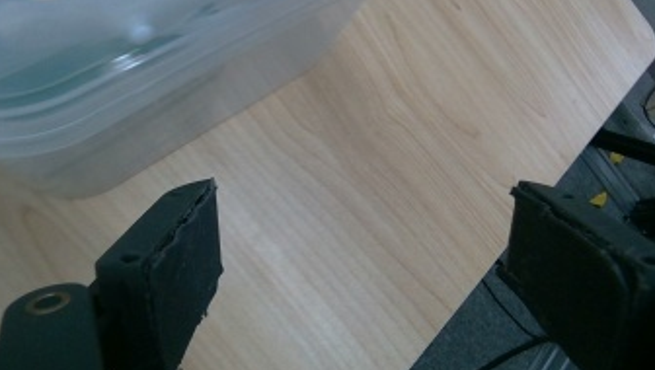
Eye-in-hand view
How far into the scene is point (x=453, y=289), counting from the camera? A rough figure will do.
Point (x=453, y=289) appears at a camera distance of 25 cm.
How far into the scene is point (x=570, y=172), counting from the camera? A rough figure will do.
Point (x=570, y=172) appears at a camera distance of 120 cm.
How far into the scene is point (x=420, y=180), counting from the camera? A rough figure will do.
Point (x=420, y=180) appears at a camera distance of 25 cm.
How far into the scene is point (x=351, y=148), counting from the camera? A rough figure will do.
Point (x=351, y=148) appears at a camera distance of 24 cm.
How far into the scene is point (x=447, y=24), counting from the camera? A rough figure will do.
Point (x=447, y=24) appears at a camera distance of 29 cm.
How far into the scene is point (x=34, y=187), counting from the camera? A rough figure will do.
Point (x=34, y=187) appears at a camera distance of 18 cm.
